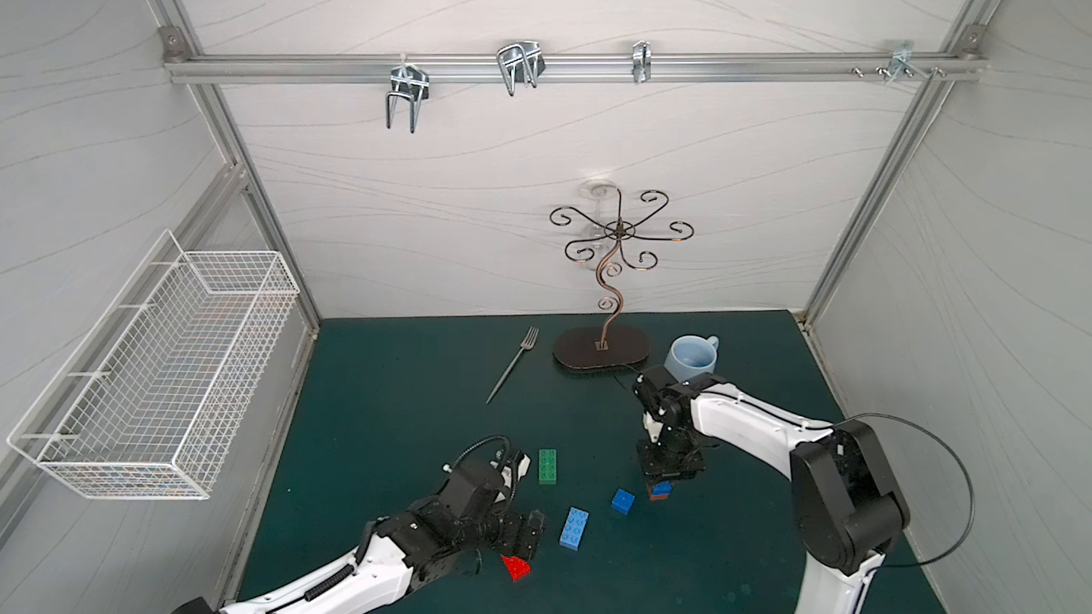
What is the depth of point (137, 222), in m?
0.713
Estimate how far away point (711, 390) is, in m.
0.696
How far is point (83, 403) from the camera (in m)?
0.603
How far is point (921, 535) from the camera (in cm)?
94.8
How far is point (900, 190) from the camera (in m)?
0.983
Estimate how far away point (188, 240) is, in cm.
78.7
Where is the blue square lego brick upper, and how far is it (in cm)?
(623, 500), 92.7 cm
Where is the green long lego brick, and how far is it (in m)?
(547, 458), 0.982 m
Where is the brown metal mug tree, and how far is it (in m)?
(590, 348), 1.168 m
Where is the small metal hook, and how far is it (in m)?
(641, 69), 0.796 m
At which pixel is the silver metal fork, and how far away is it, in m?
(530, 338), 1.193 m
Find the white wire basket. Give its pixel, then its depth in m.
(150, 405), 0.688 m
